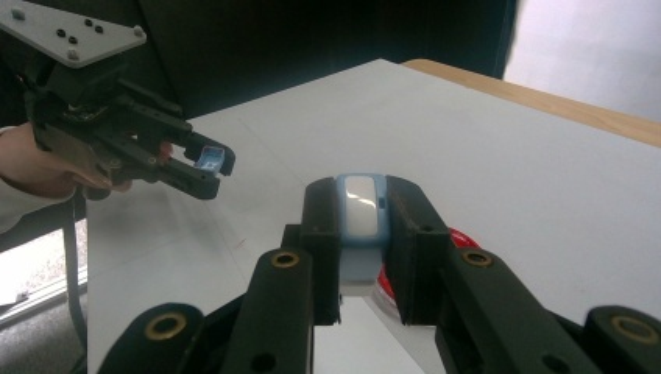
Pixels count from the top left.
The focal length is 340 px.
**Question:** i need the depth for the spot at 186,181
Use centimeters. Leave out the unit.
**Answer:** 23.9

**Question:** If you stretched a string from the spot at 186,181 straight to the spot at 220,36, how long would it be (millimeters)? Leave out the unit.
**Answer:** 975

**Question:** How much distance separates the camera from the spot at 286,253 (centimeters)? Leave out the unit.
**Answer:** 7.2

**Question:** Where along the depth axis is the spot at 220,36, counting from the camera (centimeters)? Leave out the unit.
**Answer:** 106.0

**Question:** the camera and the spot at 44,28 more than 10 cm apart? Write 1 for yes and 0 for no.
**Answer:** 1

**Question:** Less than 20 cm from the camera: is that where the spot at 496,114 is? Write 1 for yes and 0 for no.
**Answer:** 0

